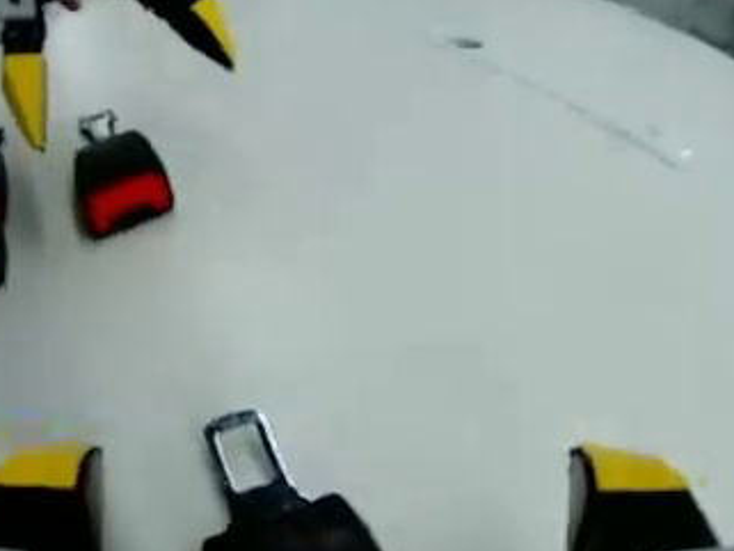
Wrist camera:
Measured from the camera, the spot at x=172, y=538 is 0.134 m away.
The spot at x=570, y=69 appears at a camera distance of 0.439 m.
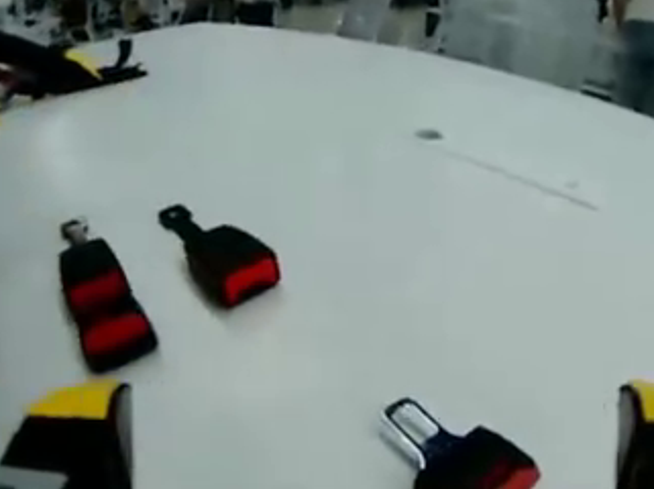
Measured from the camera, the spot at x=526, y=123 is 0.657 m away.
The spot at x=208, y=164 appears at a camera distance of 0.490 m.
